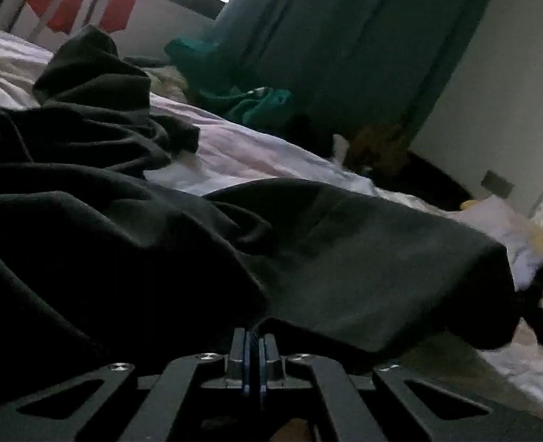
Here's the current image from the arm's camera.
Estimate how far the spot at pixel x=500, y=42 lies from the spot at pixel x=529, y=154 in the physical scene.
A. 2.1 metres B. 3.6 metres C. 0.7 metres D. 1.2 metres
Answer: C.
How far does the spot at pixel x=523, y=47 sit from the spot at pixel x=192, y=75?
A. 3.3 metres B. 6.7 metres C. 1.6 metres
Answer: C.
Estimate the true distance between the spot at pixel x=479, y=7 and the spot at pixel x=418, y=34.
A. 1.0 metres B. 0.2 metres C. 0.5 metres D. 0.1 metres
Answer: C.
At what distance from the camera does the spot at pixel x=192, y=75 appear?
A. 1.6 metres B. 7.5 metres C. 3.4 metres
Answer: A.
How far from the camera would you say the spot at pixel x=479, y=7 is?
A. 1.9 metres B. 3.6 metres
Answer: A.
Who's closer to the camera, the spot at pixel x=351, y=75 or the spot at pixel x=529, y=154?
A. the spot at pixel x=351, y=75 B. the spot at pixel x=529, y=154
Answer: B.
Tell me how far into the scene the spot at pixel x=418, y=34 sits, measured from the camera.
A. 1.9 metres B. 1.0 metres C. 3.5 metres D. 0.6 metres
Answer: A.
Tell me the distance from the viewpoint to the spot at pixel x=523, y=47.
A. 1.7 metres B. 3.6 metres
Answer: A.
